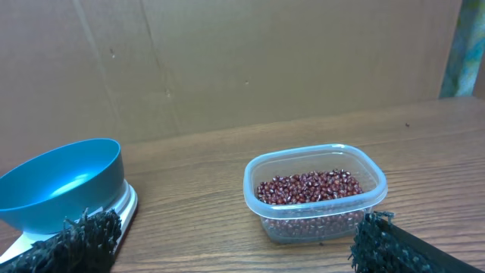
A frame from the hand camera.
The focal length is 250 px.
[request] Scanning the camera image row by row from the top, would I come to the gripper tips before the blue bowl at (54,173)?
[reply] No.
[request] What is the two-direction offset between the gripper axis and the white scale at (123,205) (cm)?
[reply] You'd move 18 centimeters to the left and 18 centimeters down.
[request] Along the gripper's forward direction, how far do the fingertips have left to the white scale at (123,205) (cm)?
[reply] The white scale at (123,205) is 22 centimeters ahead.
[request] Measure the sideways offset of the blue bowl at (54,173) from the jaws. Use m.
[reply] That's 0.31 meters to the left.
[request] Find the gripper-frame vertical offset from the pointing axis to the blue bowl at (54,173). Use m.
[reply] For the arm to point straight at the blue bowl at (54,173), its up/down shift in gripper coordinates is 0.15 meters down.
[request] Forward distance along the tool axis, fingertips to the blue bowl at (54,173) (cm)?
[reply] That'd be 27 centimeters.
